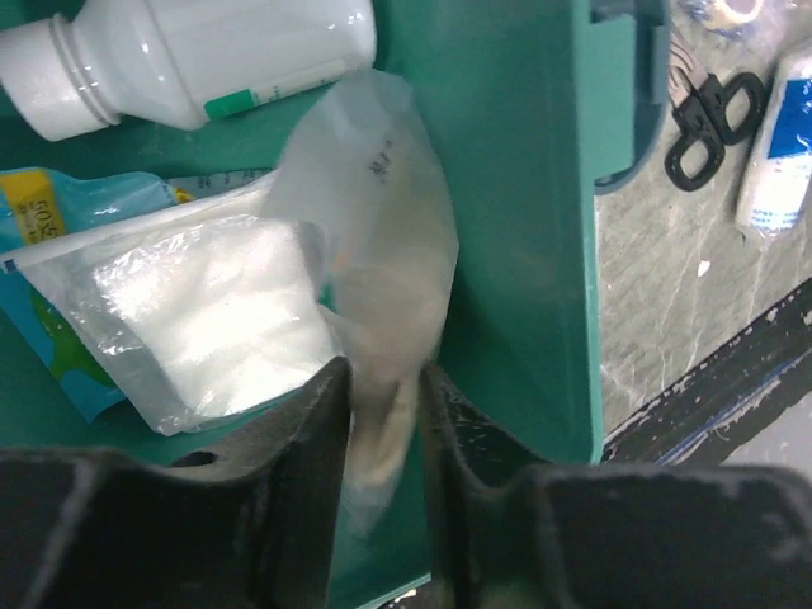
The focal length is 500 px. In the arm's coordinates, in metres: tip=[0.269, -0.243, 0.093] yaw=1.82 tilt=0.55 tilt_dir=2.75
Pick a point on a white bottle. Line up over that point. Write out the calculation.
White bottle: pixel (182, 64)
Going straight down, the gripper lands at: (408, 370)
Error right in the image ≈ -0.050 m
Error up in the image ≈ 0.084 m
Image right, in the arm's axes = (cos(yaw), sin(yaw)) = (cos(1.82), sin(1.82)) = (-0.247, 0.969)
Image up, in the arm's axes = (-sin(yaw), cos(yaw)) = (-0.969, -0.247)
Move = error right × image right + error up × image up = -0.050 × (-0.247, 0.969) + 0.084 × (-0.969, -0.247) = (-0.069, -0.069) m
New position = tip + move = (0.269, -0.243) + (-0.069, -0.069) = (0.200, -0.312) m
Length of the move = √((-0.069)² + (-0.069)²) = 0.098 m
Lined up to begin with (within 0.02 m)? 0.098 ≥ 0.02, so no
